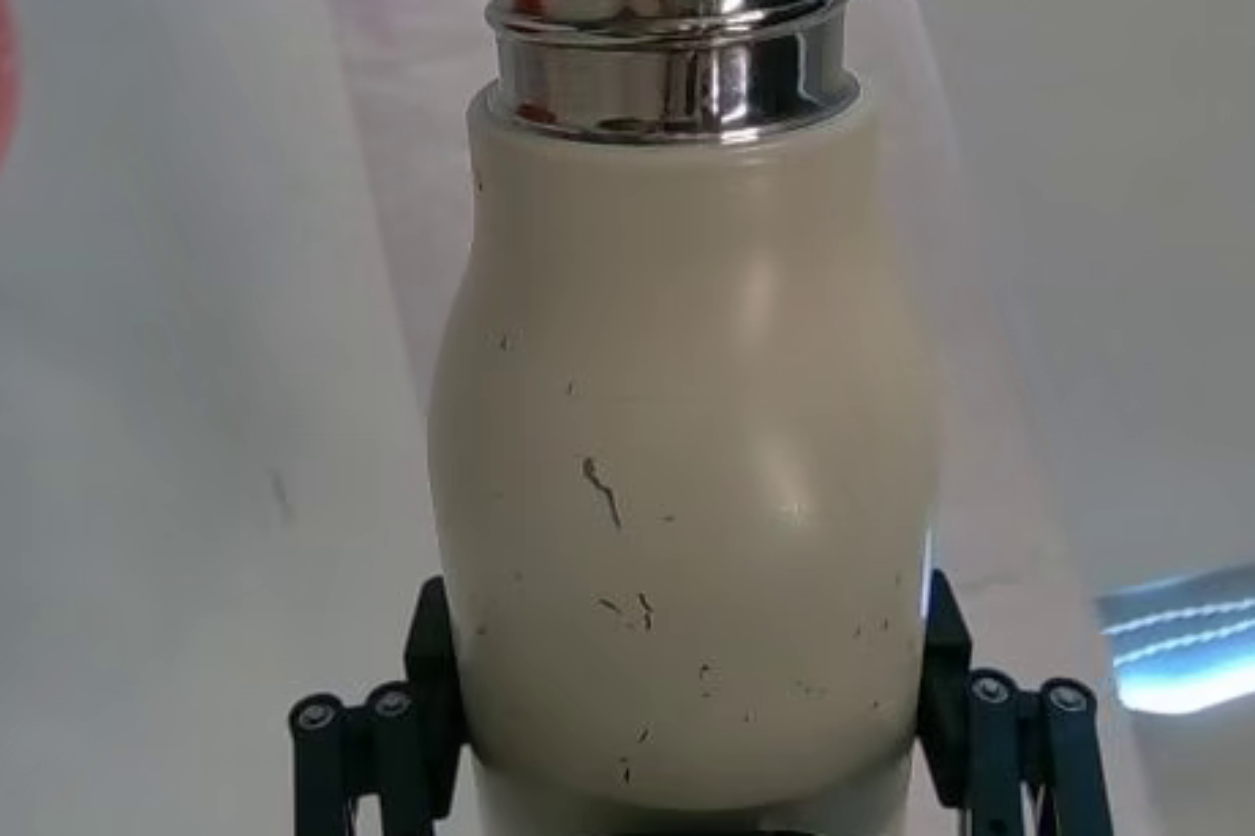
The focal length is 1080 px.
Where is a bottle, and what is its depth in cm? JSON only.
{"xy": [684, 418], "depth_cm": 12.0}
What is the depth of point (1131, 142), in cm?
66.7
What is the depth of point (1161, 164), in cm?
66.9
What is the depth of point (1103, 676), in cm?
54.3
